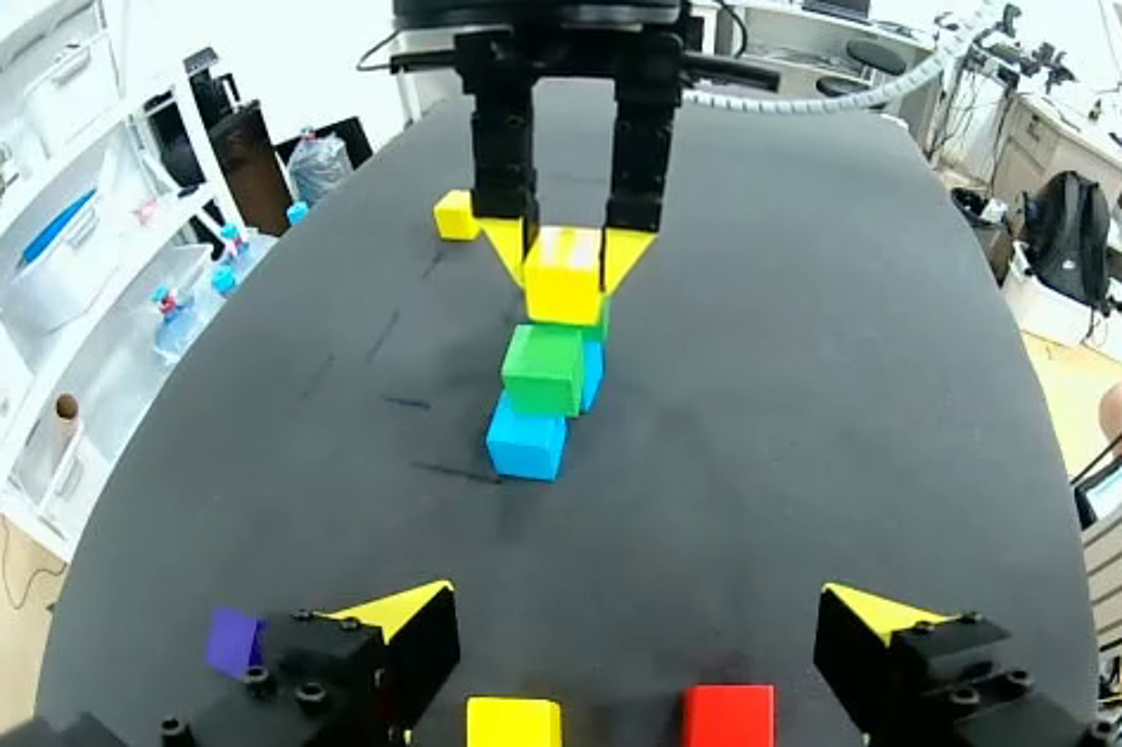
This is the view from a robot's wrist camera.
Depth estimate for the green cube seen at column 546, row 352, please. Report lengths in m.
0.211
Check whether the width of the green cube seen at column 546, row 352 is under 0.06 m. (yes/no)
Yes
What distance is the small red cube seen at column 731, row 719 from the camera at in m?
0.147
